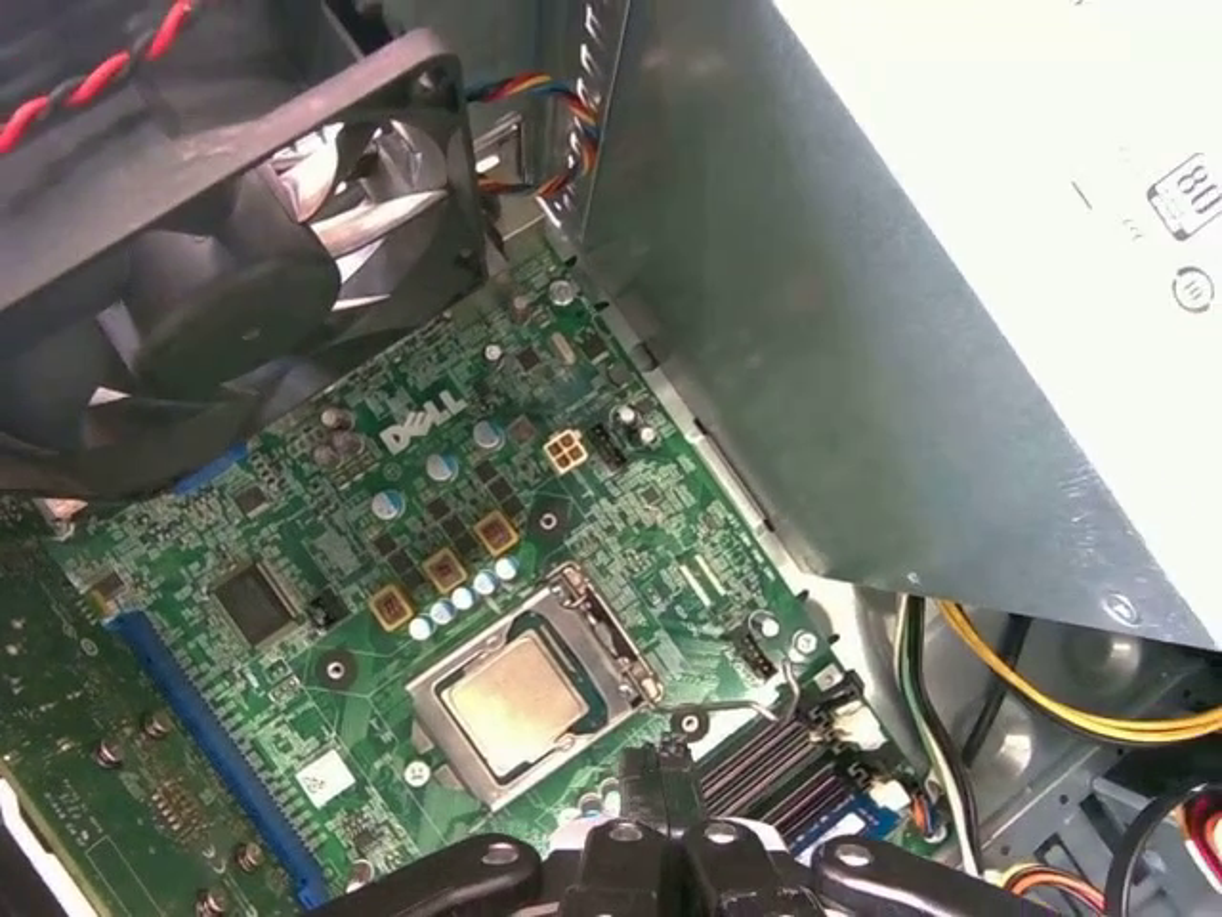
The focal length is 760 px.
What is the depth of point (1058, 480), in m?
0.106
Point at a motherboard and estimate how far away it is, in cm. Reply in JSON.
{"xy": [472, 577], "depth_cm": 22.6}
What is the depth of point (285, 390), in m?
0.173
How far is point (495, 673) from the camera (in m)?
0.220
